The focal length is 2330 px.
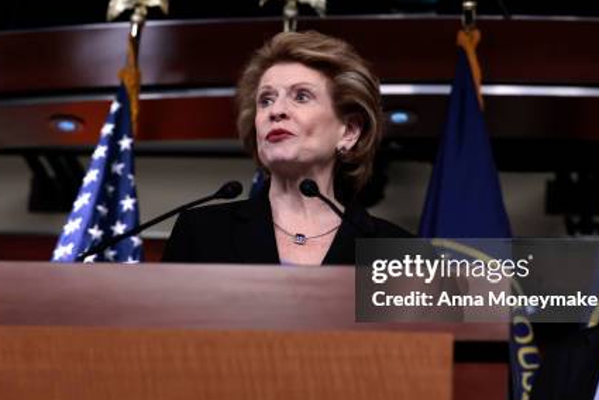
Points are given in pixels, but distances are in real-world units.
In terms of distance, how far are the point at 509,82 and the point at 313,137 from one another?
3.53 metres

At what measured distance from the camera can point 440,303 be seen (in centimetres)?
260

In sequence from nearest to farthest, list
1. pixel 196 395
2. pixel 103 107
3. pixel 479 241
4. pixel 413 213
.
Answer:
pixel 196 395
pixel 479 241
pixel 103 107
pixel 413 213

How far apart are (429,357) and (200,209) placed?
196 centimetres

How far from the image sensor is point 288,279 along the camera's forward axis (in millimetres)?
2516

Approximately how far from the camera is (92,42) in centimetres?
815

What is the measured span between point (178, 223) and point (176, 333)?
71.1 inches

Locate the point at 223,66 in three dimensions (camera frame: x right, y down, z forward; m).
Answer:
(-0.26, -0.46, 7.98)

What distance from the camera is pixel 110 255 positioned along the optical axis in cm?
649

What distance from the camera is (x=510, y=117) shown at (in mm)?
8170

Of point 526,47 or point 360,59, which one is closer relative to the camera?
point 360,59

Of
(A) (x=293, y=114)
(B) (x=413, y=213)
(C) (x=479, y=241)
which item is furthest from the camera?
(B) (x=413, y=213)

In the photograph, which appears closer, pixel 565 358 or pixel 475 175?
pixel 565 358

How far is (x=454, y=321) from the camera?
8.04 feet

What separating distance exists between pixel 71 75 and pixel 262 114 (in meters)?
3.95

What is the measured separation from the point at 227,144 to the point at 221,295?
9.69 meters

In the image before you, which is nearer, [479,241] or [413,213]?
[479,241]

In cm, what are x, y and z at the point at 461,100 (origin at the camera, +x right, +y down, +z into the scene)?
(49, -30, 707)

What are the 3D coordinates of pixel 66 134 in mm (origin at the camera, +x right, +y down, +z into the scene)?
(-898, -253, 8983)

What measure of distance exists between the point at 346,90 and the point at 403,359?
7.04ft

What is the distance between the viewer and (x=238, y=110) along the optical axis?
476cm

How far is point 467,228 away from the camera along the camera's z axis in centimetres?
679

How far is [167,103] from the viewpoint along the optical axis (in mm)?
8174
